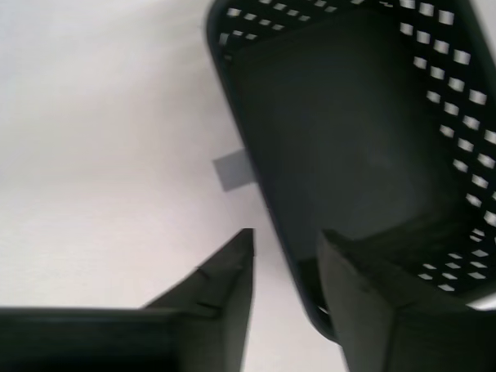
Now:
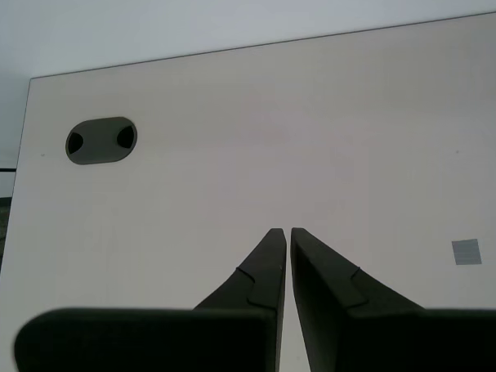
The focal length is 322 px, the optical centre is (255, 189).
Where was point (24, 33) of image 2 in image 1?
out of view
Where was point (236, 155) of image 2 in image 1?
out of view
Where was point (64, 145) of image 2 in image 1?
out of view
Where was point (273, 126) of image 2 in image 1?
out of view
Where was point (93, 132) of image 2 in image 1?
out of view
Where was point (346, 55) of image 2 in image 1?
out of view
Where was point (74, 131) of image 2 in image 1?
out of view
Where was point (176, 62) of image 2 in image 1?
out of view
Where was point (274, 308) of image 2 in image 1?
on the gripper
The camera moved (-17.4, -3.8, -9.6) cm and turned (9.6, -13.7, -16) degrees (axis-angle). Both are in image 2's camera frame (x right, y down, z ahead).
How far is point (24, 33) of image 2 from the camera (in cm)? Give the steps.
Same point in image 1: out of view, so can't triangulate
Depth ≈ 35.0 cm
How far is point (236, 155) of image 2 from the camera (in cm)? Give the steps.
Same point in image 1: out of view, so can't triangulate
Depth ≈ 37.5 cm
